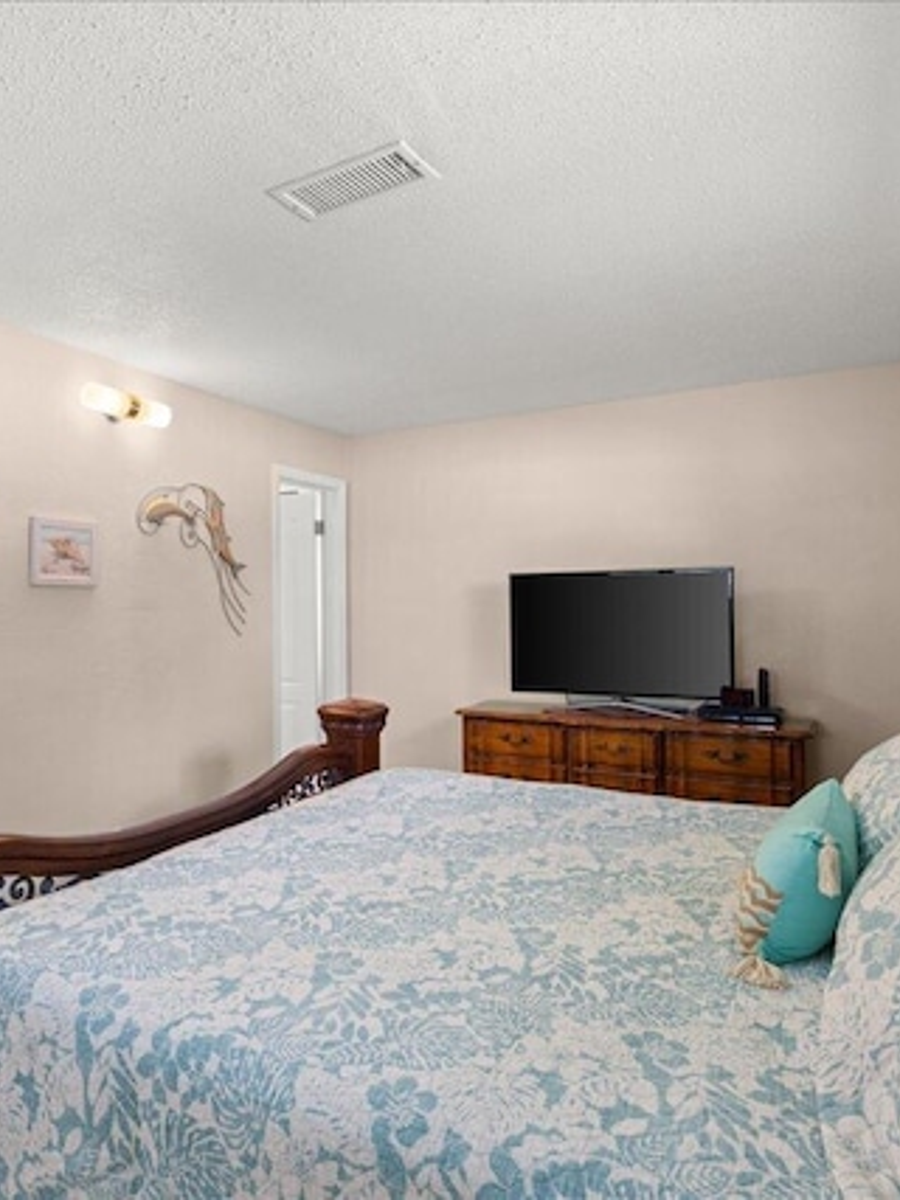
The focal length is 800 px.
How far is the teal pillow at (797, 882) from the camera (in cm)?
128.7
